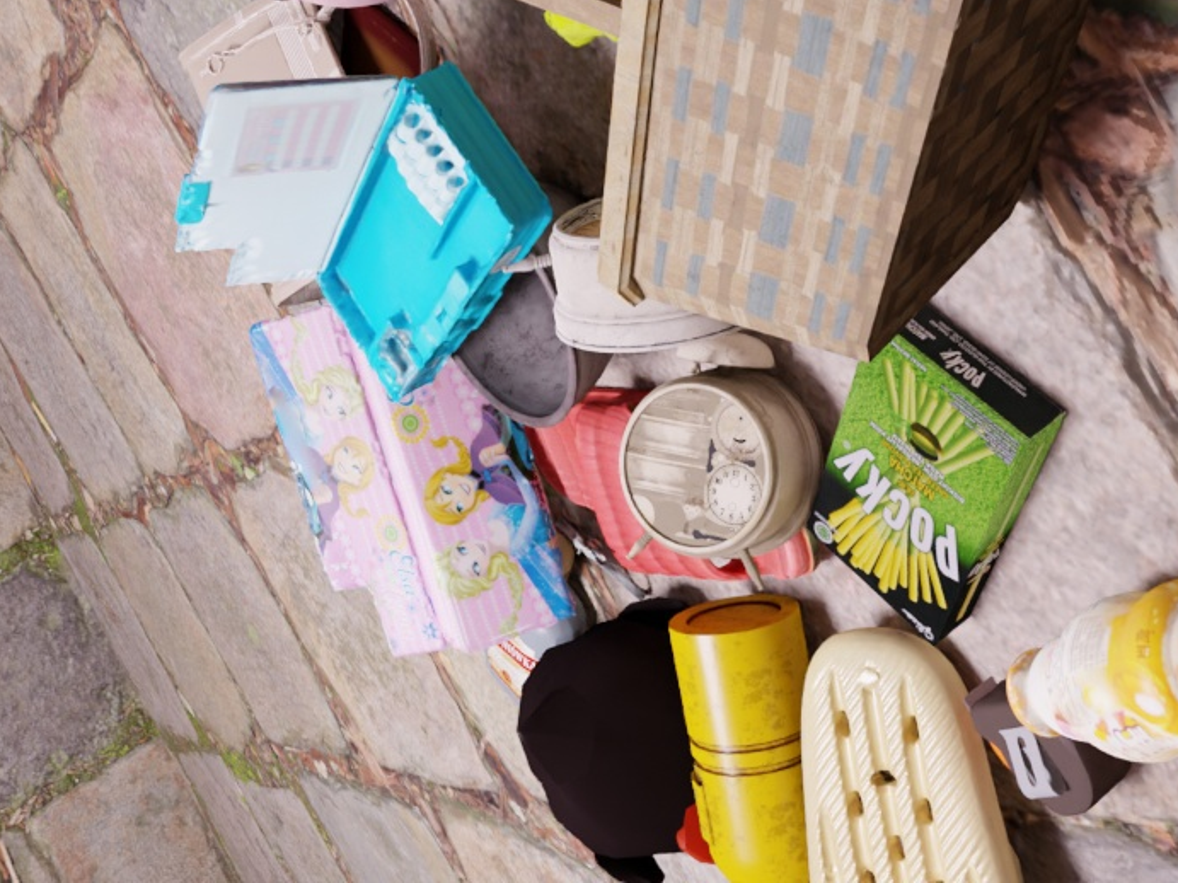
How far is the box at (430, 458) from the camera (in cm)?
94.5
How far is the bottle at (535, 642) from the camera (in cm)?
105.2
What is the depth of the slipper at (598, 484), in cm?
85.2
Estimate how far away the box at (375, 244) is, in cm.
79.9
